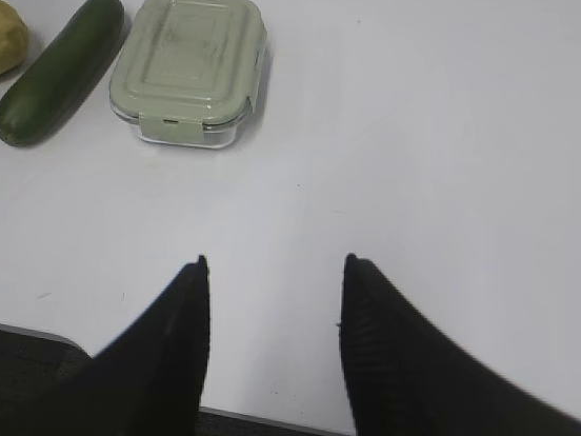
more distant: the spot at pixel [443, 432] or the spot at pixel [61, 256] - the spot at pixel [61, 256]
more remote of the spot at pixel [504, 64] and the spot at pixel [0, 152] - the spot at pixel [504, 64]
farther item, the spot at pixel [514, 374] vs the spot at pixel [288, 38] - the spot at pixel [288, 38]
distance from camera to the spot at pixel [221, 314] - 35.3cm
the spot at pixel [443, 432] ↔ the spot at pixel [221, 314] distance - 30.1cm
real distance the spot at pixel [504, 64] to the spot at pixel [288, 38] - 20.9cm
